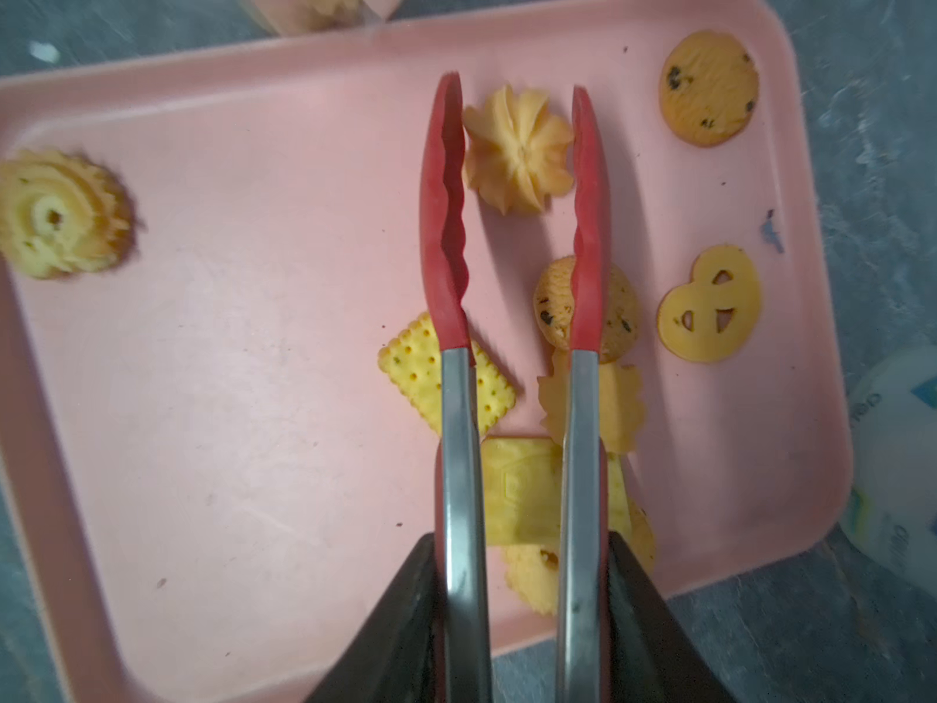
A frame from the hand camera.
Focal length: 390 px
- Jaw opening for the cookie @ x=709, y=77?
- The cookie @ x=709, y=77 is approximately 1.7 in in width.
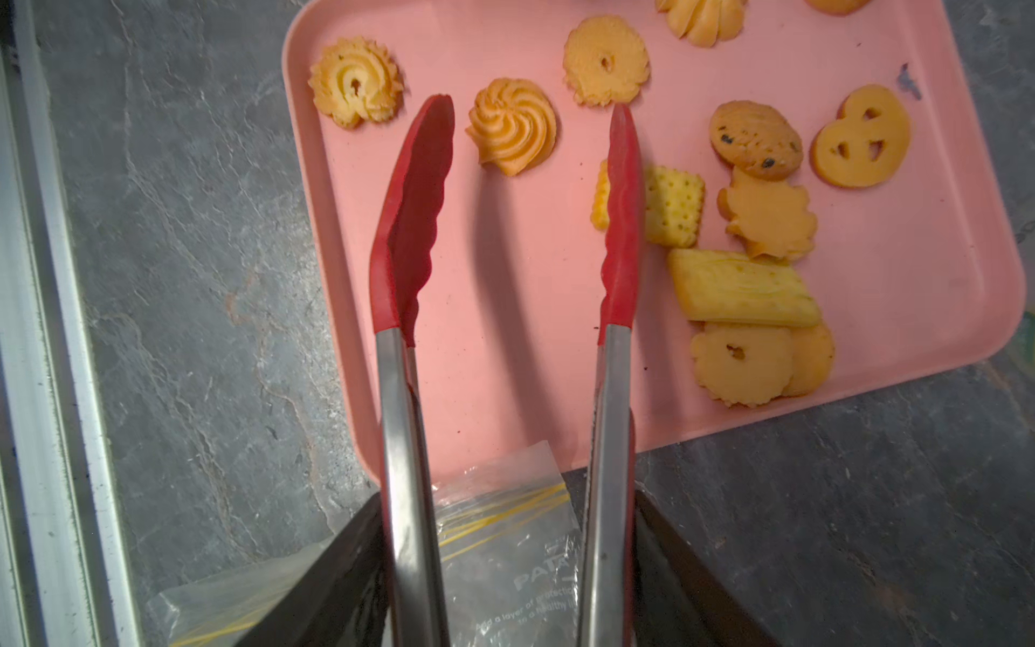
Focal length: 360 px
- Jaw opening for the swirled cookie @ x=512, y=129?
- The swirled cookie @ x=512, y=129 is approximately 1.5 in in width.
